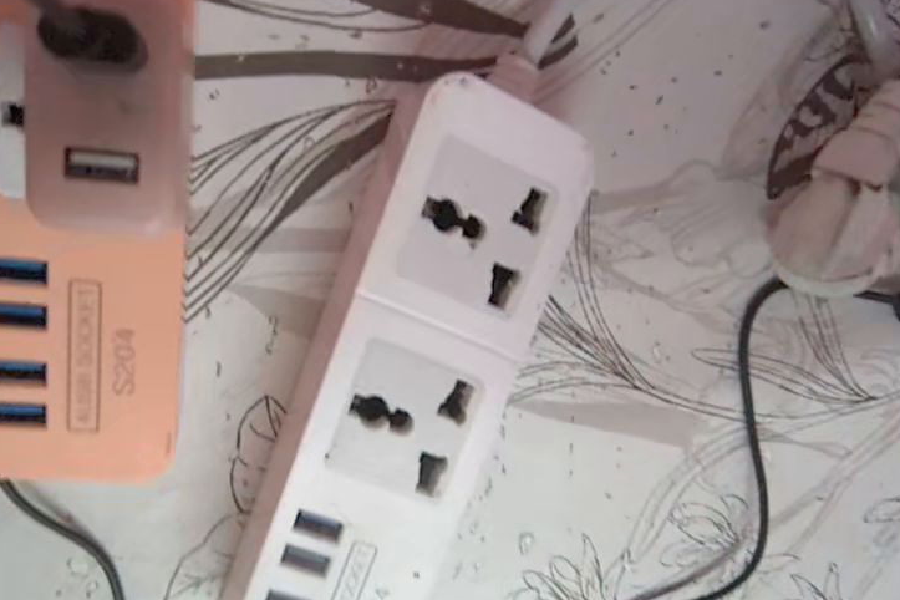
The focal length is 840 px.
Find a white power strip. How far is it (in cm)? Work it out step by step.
Location: (467, 218)
Endpoints: (306, 362), (498, 434)
Apparent size = sqrt((498 - 306)^2 + (434 - 362)^2) = 205 px
Physical size: about 5.4 cm
Distance from the camera = focal length * physical size / apparent size = 840 * 5.4 / 205 = 22.1 cm
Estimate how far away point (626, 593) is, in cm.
28.2
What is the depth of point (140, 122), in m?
0.15
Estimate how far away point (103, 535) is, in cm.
23.8
